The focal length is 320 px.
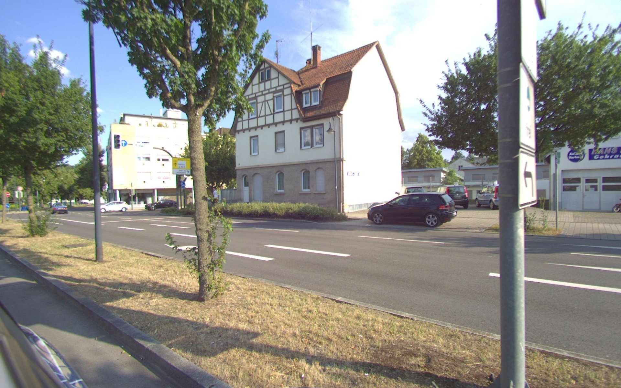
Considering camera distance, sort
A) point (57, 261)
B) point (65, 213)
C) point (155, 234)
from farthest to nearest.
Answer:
point (65, 213) > point (155, 234) > point (57, 261)

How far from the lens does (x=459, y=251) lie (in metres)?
8.56

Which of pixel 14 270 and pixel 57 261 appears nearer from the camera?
pixel 14 270

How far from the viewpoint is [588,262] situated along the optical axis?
6985 mm

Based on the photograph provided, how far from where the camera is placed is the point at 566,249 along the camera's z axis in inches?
335

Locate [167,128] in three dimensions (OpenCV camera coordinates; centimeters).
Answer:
(-2320, -1058, 5432)

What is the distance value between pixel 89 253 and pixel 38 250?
1926mm

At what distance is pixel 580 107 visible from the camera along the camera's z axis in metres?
11.4

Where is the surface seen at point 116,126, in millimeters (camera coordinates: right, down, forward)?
(-29917, -10242, 51011)

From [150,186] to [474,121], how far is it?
5068 centimetres

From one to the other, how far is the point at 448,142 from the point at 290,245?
865cm

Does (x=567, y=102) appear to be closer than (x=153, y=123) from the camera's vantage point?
Yes

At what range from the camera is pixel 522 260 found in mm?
7245

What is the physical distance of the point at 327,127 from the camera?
2174 cm

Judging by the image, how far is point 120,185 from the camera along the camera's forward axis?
5021 cm

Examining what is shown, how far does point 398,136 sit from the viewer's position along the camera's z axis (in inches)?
1087

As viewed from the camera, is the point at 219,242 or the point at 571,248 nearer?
the point at 571,248

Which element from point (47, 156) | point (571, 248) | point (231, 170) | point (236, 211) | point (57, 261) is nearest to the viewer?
point (57, 261)

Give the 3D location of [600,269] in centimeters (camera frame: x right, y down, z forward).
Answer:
(568, 143, 622)

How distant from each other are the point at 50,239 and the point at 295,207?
48.1ft

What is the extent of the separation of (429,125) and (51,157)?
596 inches

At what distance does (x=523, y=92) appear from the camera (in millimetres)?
1928

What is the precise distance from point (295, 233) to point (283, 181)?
11447 millimetres
